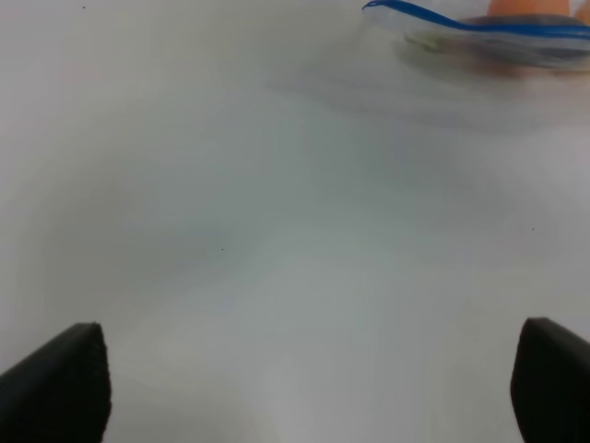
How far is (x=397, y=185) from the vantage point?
19.84 inches

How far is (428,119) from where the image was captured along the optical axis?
0.549 meters

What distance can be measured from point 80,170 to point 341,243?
229mm

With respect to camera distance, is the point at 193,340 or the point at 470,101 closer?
the point at 193,340

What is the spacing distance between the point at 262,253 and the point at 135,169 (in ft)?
0.442

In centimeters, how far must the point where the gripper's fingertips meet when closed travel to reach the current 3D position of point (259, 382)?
28.8

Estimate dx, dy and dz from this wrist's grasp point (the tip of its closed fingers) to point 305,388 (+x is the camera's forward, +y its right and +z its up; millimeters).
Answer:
(275, 1, -86)

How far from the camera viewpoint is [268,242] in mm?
461

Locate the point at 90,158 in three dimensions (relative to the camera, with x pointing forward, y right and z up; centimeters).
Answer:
(48.5, -18.0, 5.7)

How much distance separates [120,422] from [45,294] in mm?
113

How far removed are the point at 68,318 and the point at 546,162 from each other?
439 mm

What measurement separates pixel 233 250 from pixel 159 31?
0.868 ft

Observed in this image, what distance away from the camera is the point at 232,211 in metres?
0.472

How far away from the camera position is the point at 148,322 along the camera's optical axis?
0.417 meters

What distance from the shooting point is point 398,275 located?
456mm

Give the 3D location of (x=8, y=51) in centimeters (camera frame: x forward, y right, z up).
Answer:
(54.5, -28.2, 16.8)

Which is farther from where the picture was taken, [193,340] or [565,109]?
[565,109]

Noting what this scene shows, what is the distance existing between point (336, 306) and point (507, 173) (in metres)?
0.217

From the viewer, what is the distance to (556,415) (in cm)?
10.7

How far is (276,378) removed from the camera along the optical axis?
40.1cm

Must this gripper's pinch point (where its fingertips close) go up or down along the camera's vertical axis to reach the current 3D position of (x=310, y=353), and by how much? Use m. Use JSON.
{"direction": "down", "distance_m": 0.064}

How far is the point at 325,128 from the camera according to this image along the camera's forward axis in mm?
529

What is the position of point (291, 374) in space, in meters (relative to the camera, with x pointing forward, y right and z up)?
(0.404, -0.006, -0.107)

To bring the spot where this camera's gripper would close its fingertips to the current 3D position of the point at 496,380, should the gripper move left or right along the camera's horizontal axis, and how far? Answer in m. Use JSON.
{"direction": "right", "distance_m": 0.139}
